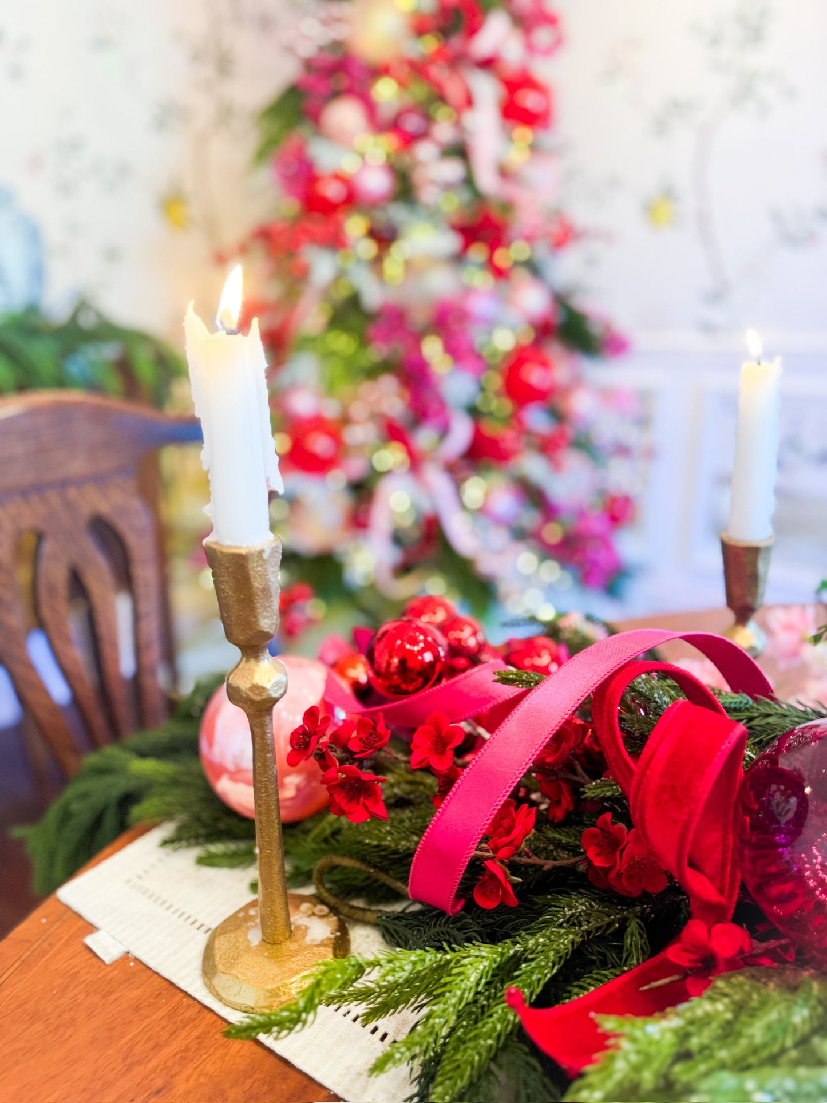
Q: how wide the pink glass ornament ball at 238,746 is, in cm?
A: 8.1
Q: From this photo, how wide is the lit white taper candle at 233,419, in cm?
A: 2.3
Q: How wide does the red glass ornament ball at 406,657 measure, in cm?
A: 4.0
